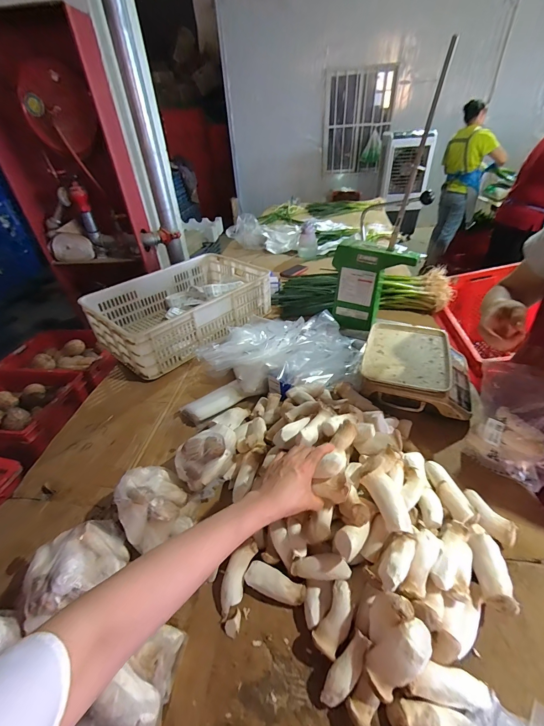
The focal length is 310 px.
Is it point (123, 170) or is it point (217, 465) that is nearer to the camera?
point (217, 465)

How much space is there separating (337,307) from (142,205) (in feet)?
5.033

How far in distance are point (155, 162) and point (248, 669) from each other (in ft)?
7.314

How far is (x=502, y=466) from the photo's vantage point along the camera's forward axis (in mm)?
617

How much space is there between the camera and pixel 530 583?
48.8 centimetres

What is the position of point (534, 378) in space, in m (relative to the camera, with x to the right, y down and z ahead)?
(0.532, 0.032, 0.626)

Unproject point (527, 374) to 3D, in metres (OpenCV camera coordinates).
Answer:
(0.531, 0.024, 0.640)

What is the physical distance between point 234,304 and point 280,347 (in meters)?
0.334

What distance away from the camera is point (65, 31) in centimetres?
141.4

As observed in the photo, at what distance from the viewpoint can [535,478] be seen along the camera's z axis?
1.992ft

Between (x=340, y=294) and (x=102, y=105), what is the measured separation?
163.0 centimetres

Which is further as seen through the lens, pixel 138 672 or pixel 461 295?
pixel 461 295

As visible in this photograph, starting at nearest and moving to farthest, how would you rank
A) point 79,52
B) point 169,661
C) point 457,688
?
1. point 457,688
2. point 169,661
3. point 79,52

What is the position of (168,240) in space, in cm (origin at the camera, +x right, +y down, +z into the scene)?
(-68.5, -80.9, 204.1)

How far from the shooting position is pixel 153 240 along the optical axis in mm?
2017

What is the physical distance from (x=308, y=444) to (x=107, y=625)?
1.146 ft

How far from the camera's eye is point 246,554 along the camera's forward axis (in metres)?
0.514

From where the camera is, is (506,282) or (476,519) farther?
(506,282)

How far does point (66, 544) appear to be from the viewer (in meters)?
0.483

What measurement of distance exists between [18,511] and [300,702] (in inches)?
25.12

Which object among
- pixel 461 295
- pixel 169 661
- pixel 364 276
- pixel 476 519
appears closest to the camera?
pixel 169 661

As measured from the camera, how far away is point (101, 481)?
0.694 meters

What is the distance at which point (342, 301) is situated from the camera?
1052 millimetres
